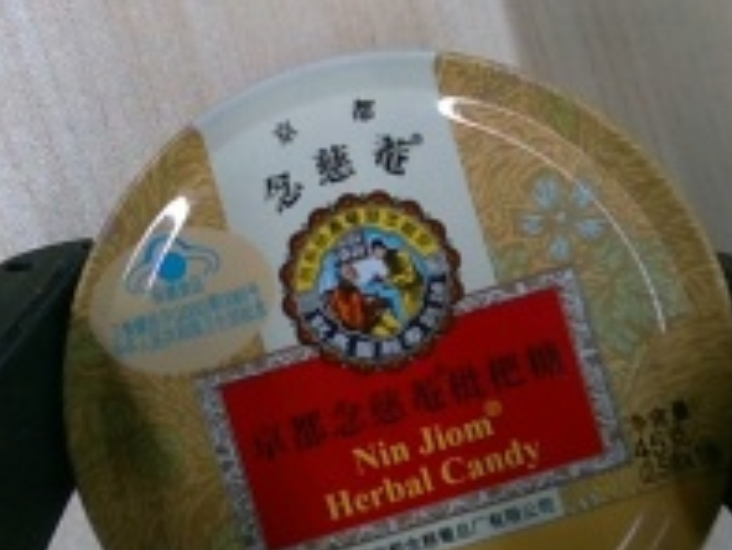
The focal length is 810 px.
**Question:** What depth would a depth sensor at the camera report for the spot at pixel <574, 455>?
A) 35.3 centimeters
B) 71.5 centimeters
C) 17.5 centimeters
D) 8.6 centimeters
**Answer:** D)

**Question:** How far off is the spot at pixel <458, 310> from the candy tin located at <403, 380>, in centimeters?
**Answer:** 0.9 centimeters.

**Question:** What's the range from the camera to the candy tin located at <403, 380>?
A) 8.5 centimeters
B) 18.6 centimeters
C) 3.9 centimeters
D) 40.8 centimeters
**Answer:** A)

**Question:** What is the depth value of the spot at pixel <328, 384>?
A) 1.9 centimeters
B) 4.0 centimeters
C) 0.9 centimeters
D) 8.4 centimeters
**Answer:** D)

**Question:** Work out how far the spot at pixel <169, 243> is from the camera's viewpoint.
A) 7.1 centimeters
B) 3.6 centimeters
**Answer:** A)

